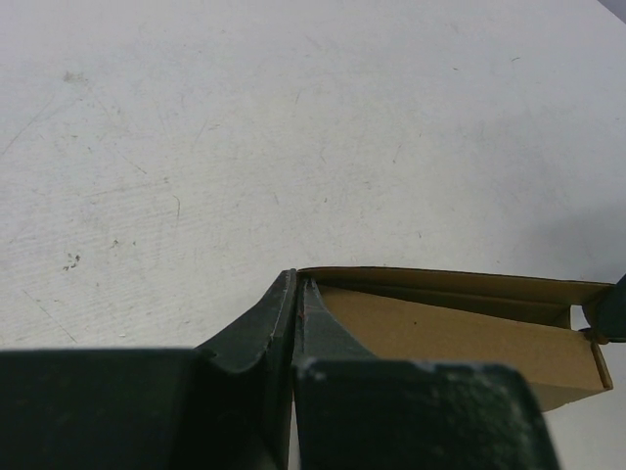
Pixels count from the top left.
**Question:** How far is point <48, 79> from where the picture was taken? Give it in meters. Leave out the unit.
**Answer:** 0.304

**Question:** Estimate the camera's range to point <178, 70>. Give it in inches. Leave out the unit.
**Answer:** 12.9

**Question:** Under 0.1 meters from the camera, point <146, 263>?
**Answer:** No.

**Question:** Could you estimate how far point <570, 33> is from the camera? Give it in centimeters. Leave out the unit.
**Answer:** 42.7

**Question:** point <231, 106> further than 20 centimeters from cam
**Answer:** Yes.

